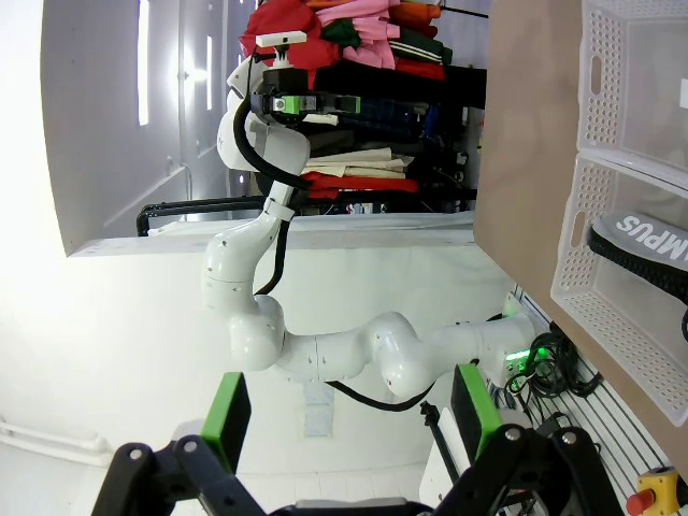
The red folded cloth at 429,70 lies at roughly 1.62 m from the camera.
